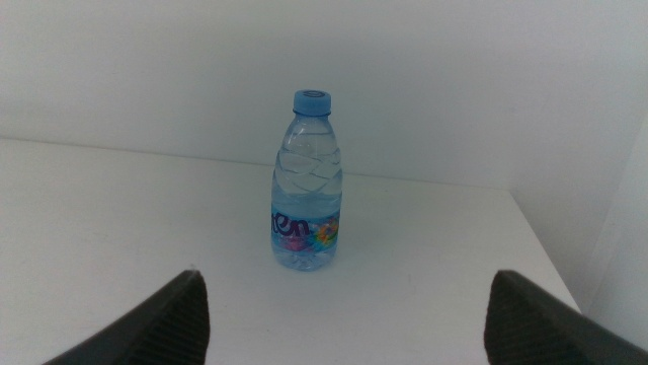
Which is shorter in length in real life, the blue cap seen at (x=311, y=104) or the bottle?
The blue cap
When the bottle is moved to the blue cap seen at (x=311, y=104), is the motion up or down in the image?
Up
